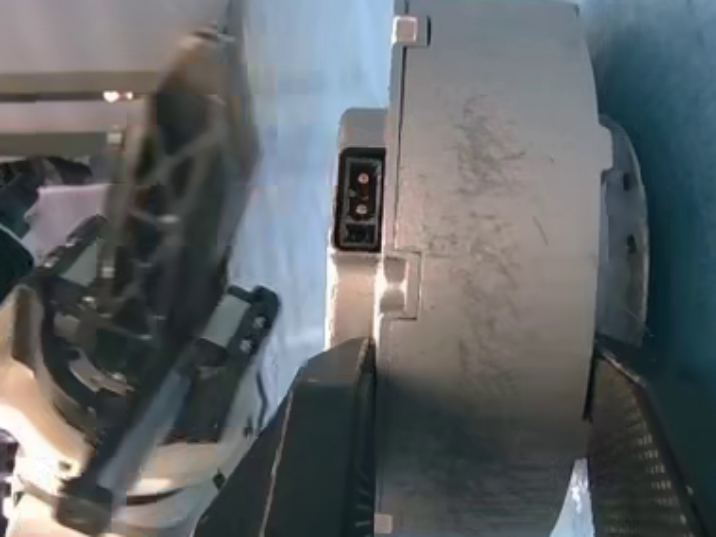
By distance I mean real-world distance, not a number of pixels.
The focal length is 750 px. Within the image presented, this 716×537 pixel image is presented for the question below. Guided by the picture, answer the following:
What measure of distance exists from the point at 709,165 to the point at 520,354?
4.2 cm

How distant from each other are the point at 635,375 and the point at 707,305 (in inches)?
1.34

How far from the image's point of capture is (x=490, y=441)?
0.295ft

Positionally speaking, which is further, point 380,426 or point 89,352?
point 89,352

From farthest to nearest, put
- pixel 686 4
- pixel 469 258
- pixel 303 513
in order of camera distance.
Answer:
pixel 686 4 → pixel 469 258 → pixel 303 513

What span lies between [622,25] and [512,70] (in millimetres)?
42

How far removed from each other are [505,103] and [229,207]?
2.87 inches

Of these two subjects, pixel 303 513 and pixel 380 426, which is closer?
pixel 303 513

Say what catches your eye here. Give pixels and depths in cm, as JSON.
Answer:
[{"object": "grey puck-shaped motor housing", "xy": [484, 278], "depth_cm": 8.6}]

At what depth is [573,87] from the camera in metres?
0.092

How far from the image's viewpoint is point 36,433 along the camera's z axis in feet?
0.588

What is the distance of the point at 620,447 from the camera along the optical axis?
0.078 meters

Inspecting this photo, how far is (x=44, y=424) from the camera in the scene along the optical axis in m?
0.179

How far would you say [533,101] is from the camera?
0.092 metres

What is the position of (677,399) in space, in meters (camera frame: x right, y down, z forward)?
(0.032, 0.013, 0.072)

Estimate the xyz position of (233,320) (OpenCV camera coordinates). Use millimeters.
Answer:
(-31, 13, 190)

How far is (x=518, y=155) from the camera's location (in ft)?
0.290

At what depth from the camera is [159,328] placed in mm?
165
